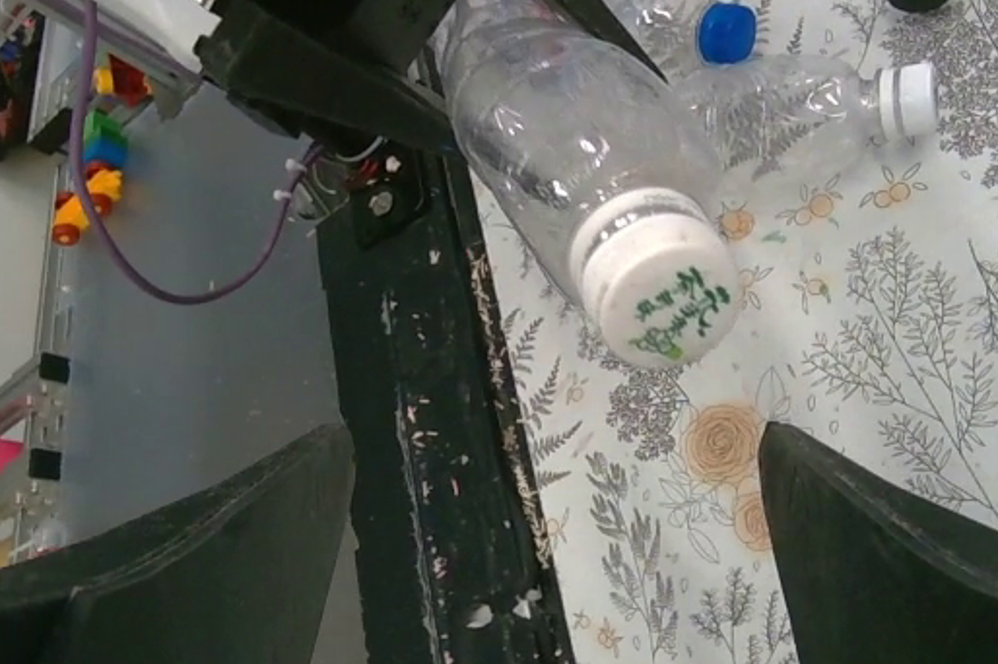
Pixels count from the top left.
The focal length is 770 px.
**Question:** If you listed the objects in the order a Hebrew reader scans a line, which comes first, the white cap at (905, 90) or the blue cap at (729, 24)?
**Answer:** The white cap

**Question:** If the arm must approach the white cap at (905, 90) from the side without crossing over the blue cap at (729, 24) in the image, should it come from the left or right?
**Answer:** Right

